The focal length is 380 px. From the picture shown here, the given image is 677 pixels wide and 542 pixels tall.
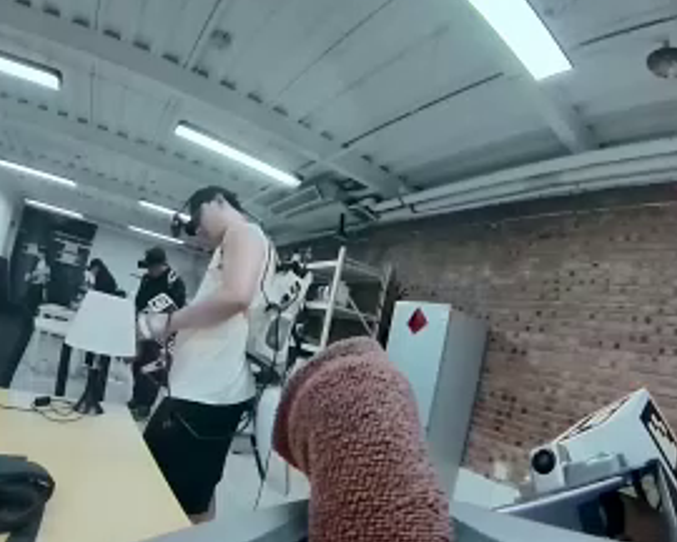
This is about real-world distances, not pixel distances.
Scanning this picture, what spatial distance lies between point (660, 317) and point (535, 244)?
1.062m

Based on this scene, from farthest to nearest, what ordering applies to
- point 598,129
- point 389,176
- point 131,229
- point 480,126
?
point 131,229
point 389,176
point 480,126
point 598,129

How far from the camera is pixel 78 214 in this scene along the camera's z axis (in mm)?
5120

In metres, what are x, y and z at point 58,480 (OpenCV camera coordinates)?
(-0.538, 0.378, 0.567)

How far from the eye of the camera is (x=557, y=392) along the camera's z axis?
2.179 metres

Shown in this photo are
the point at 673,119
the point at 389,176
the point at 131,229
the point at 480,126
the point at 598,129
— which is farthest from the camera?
the point at 131,229

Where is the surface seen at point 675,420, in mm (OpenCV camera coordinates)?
(1891, 799, 1556)

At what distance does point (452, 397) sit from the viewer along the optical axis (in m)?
2.450

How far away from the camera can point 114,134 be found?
4079mm

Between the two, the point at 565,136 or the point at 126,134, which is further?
the point at 126,134

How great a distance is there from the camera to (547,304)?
2.438 metres

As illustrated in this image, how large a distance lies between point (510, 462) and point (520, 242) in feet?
5.477

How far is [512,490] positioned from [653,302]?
1549mm

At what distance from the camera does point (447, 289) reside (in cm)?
321.0

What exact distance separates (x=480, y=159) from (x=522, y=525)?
343.5 cm

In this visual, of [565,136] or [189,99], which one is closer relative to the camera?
[565,136]

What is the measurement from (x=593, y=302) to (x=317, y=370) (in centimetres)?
267.2

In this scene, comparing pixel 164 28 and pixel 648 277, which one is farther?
pixel 164 28

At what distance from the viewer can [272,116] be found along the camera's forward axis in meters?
3.136

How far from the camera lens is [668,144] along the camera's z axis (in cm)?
172.8

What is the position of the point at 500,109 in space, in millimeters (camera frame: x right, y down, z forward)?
(1112, -1161, 2454)

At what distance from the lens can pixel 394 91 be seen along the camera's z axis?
261.7cm

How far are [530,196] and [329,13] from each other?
1908mm
